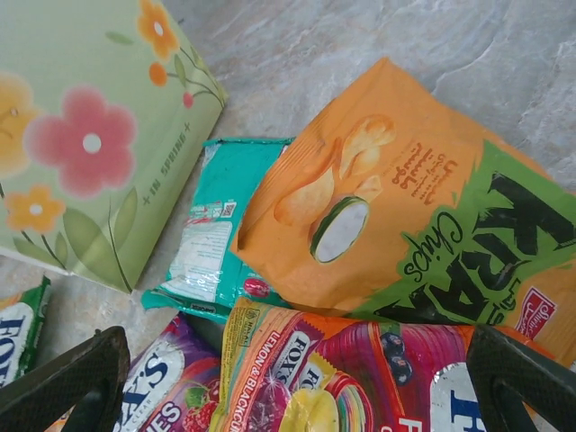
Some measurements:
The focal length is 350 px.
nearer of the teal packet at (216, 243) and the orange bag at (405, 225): orange bag
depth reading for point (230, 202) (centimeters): 25.5
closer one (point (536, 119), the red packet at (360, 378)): red packet at (360, 378)
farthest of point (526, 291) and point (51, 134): point (51, 134)
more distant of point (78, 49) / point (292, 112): point (292, 112)
